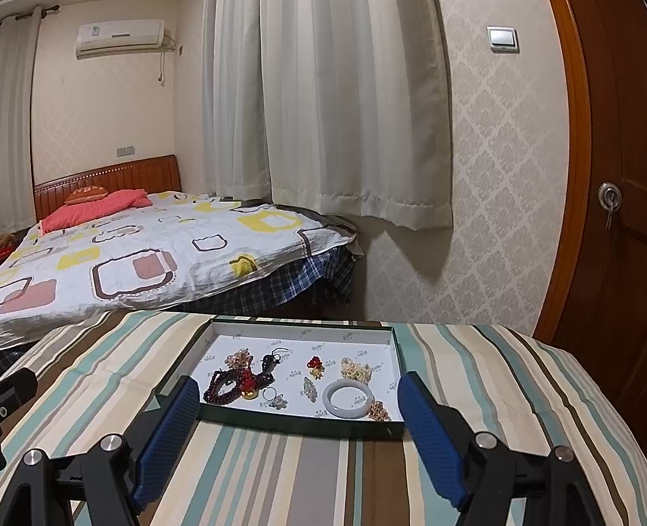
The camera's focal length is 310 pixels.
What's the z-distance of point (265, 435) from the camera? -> 321 mm
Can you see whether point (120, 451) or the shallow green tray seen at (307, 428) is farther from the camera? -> The shallow green tray seen at (307, 428)
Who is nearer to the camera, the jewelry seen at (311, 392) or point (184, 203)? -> The jewelry seen at (311, 392)
